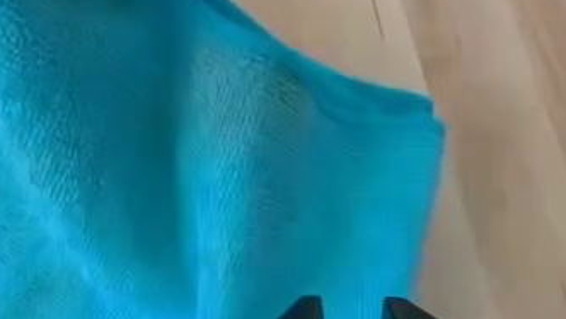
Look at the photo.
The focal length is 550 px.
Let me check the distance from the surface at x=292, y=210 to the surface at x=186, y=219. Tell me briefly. The distance is about 1.3 in.
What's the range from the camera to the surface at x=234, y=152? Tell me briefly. Around 6.7 in.
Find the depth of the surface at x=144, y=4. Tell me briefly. About 6.6 in from the camera.
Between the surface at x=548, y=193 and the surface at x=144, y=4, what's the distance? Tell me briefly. Around 6.1 in, point to point.
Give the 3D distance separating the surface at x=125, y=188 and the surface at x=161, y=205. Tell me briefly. ~0.5 in
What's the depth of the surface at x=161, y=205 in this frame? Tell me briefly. Around 6.6 in.
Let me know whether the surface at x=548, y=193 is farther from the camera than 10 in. no
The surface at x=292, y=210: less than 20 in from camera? yes
